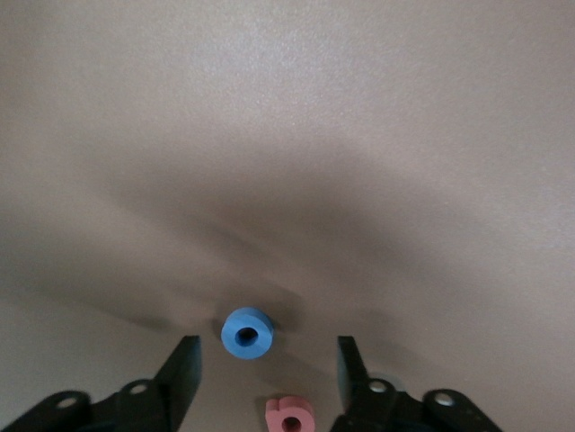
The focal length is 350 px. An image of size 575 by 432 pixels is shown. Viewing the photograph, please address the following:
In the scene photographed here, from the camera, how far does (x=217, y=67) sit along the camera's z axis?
0.476ft

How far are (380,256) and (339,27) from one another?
3.99 inches

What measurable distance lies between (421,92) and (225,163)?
0.294 feet

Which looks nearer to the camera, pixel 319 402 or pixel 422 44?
pixel 422 44

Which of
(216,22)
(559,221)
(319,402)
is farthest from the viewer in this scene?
(319,402)

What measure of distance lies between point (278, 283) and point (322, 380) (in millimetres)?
60

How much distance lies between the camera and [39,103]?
5.86 inches

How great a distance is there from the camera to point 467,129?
0.151 m

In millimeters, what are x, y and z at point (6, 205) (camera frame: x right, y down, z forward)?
(-132, -7, 160)

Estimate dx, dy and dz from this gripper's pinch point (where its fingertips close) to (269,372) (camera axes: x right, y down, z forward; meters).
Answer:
(-0.001, 0.018, 0.019)

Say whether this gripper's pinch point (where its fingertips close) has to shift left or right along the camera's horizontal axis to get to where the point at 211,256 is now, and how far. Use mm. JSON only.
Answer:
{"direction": "left", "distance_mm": 27}

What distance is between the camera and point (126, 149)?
15.4 centimetres

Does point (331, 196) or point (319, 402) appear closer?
point (331, 196)

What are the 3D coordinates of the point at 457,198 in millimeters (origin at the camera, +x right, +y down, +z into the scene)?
(77, -10, 159)

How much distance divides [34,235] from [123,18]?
4.20 inches

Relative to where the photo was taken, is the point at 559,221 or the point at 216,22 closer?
the point at 216,22

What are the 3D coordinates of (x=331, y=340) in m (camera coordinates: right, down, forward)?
(0.021, 0.062, 0.178)

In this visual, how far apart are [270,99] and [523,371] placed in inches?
7.40

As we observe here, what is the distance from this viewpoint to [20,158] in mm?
155

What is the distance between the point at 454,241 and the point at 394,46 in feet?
0.299

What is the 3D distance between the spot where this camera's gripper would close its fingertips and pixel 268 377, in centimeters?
2.9

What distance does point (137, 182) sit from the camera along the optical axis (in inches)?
6.20

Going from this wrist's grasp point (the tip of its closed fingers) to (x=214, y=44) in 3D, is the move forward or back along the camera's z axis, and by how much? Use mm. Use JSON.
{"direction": "back", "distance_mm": 22}

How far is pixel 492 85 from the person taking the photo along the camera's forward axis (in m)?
0.146

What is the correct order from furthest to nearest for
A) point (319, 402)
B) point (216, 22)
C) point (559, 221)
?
1. point (319, 402)
2. point (559, 221)
3. point (216, 22)

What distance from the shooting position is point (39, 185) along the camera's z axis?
0.158m

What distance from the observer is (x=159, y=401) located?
0.105 meters
